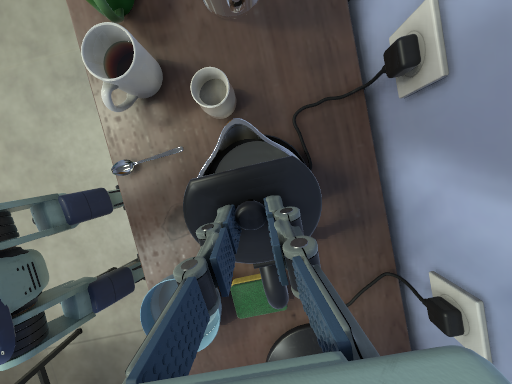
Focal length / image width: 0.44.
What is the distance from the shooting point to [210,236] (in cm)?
14.2

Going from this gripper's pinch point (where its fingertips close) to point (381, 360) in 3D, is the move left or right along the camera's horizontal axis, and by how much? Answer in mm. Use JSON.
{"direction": "right", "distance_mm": 23}

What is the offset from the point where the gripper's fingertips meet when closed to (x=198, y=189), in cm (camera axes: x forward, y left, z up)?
(1.6, 4.2, 2.6)

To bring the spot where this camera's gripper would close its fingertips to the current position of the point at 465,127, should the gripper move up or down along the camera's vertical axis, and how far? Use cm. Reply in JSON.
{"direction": "up", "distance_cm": 9.1}

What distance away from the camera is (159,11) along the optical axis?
418 mm

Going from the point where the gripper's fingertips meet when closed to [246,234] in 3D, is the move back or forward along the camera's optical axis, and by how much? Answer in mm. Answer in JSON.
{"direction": "forward", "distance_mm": 36}

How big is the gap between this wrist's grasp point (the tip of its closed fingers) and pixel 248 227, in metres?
0.009

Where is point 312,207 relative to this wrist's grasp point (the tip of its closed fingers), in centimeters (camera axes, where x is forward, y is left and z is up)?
(3.0, -5.0, 1.1)

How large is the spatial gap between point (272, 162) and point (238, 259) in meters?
0.100

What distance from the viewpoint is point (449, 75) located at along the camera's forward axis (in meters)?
0.252

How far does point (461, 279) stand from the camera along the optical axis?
303mm

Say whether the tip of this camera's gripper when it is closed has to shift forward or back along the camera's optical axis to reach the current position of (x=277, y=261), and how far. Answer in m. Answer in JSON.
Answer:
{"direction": "back", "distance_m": 0.052}

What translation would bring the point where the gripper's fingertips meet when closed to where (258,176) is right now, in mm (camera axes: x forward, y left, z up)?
(13, -5, 36)

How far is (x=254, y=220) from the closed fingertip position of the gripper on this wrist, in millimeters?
7

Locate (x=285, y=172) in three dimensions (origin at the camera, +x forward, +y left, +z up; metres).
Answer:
(0.181, -0.022, 0.015)

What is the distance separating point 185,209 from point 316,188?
108 millimetres

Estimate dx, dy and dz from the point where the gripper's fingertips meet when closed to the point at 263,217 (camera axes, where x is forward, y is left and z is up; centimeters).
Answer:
(0.5, -0.8, 0.6)

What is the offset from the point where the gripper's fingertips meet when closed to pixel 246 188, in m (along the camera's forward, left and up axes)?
(0.016, 0.004, 0.027)

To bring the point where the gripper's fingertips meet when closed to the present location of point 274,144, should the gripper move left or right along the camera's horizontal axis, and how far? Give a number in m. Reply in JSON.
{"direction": "right", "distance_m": 0.020}

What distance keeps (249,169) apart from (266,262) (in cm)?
10.0
